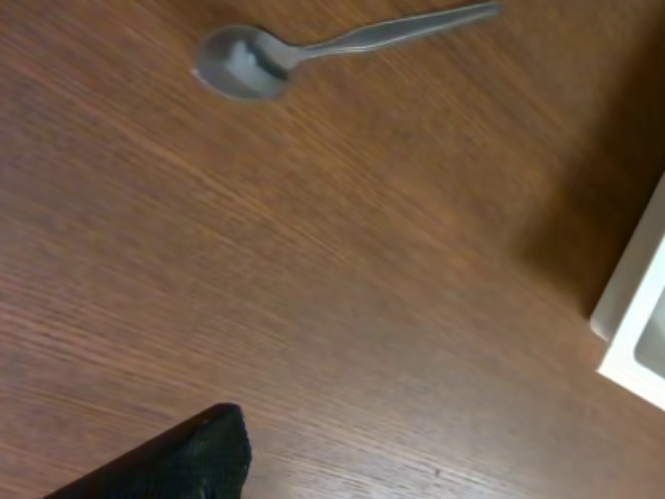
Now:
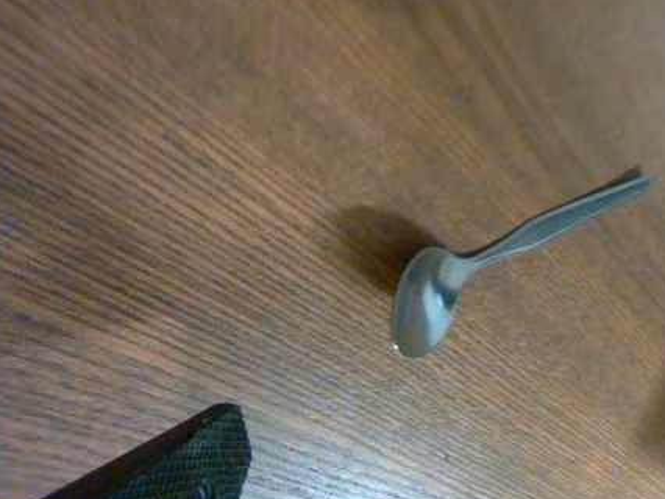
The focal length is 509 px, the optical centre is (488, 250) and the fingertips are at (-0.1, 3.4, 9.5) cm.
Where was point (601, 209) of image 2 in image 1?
[441, 26]
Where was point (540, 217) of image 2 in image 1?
[372, 25]
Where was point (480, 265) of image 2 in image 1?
[309, 55]
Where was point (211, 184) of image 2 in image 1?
out of view
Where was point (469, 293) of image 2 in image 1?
[301, 77]
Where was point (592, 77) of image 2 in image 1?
out of view
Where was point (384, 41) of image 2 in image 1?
out of view
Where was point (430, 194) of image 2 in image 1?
out of view
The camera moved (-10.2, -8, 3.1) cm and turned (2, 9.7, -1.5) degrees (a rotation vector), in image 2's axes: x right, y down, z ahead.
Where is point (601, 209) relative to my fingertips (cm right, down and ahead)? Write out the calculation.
Match in image 1: (441, 26)
Lens distortion: small
With the camera's turn undone = (441, 26) rotated by (-2, -9.7, 1.5) degrees = (359, 38)
Disparity in x = 359 - 601 = -242 px
Pixels from centre = 359 - 488 = -129 px
Depth = (focal length * move right - pixels from centre * move ahead) / disparity = (509 * (-10.2) - (-129) * 3.1) / (-242) = (-5191.8 - (-399.9)) / (-242) = -4791.9 / (-242) = 19.8 cm
Right of the camera = (x - centre x) * depth / focal length = (601 - 488) * 19.8 / 509 = 4.4 cm
Down from the camera = (y - centre y) * depth / focal length = (209 - 250) * 19.8 / 509 = -1.6 cm
Offset = (right, down, depth) - fingertips = (4.4, -1.6, 19.8) - (-0.1, 3.4, 9.5) = (4.5, -5.0, 10.3) cm
Between the fingers? no
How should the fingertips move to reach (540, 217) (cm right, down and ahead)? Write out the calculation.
Match in image 1: (372, 25)
Lens distortion: small
With the camera's turn undone = (372, 25) rotated by (-2, -9.7, 1.5) degrees = (285, 30)
Disparity in x = 285 - 540 = -255 px
Pixels from centre = 285 - 488 = -203 px
Depth = (focal length * move right - pixels from centre * move ahead) / disparity = (509 * (-10.2) - (-203) * 3.1) / (-255) = (-5191.8 - (-629.3)) / (-255) = -4562.5 / (-255) = 17.9 cm
Right of the camera = (x - centre x) * depth / focal length = (540 - 488) * 17.9 / 509 = 1.8 cm
Down from the camera = (y - centre y) * depth / focal length = (217 - 250) * 17.9 / 509 = -1.2 cm
Offset = (right, down, depth) - fingertips = (1.8, -1.2, 17.9) - (-0.1, 3.4, 9.5) = (1.9, -4.6, 8.4) cm
Between the fingers? no
